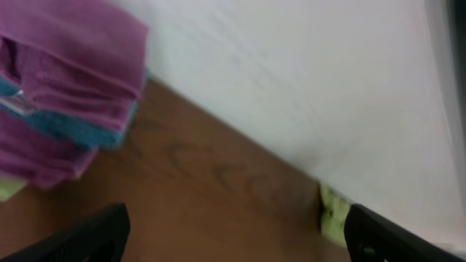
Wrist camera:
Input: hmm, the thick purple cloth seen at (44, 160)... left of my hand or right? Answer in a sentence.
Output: Relative to the gripper, the thick purple cloth seen at (44, 160) is on the left.
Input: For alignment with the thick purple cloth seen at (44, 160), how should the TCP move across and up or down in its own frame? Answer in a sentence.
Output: The in-plane displacement from the gripper axis to the thick purple cloth seen at (44, 160) amounts to 18.3 centimetres to the left and 5.2 centimetres down.
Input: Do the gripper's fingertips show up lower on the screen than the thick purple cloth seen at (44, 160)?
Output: Yes.
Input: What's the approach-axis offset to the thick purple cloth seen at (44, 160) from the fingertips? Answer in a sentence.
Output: Along the tool axis, the thick purple cloth seen at (44, 160) sits beyond the tool tip by 11.9 centimetres.
